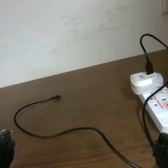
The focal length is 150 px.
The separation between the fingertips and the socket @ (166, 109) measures 10.0 inches.
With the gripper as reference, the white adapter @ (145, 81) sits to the right.
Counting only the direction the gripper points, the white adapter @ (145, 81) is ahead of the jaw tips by 9.5 inches.
